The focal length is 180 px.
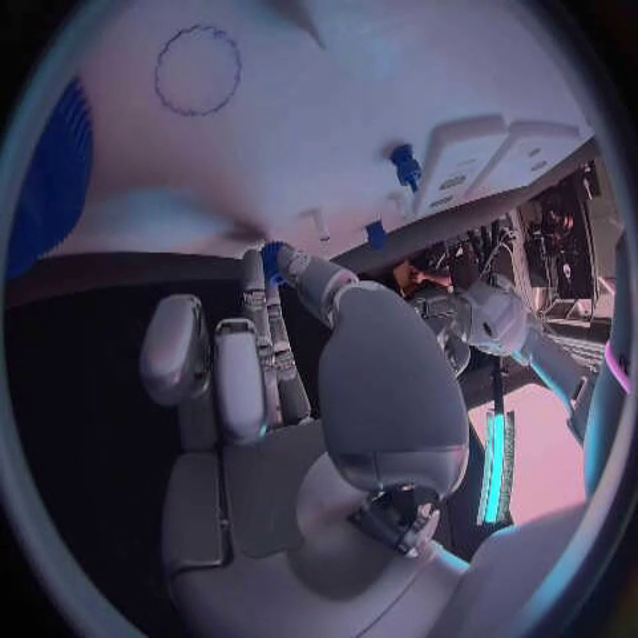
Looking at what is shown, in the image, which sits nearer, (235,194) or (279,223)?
(235,194)

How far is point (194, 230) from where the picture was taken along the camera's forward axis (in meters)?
0.086

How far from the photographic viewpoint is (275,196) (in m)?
0.091

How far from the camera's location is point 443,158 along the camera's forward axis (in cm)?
7.6

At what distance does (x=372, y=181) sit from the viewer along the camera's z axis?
0.105 m

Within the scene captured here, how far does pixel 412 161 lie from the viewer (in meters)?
0.077

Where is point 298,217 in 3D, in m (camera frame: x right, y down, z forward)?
(-0.012, -0.059, 0.124)

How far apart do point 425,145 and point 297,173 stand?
77mm

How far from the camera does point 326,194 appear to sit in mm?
107

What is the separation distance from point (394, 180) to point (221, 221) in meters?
0.118

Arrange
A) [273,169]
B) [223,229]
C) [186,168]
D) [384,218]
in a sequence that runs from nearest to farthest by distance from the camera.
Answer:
1. [186,168]
2. [273,169]
3. [223,229]
4. [384,218]

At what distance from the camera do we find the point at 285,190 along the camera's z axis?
89mm

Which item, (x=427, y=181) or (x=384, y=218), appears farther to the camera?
(x=384, y=218)

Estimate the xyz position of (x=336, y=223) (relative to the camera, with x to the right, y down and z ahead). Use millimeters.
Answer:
(21, -70, 158)

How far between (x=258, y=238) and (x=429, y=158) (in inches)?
5.12

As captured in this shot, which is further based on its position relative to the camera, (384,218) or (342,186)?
(384,218)

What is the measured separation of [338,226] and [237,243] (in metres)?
0.096

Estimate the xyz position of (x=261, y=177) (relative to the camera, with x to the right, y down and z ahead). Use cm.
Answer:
(-2.5, -5.4, 7.3)

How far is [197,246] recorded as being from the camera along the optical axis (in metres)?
0.101

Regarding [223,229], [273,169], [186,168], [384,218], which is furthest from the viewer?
[384,218]

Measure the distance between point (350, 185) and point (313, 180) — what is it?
30 mm

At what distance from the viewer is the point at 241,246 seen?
131 millimetres

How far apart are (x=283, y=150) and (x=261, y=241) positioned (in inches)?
3.15
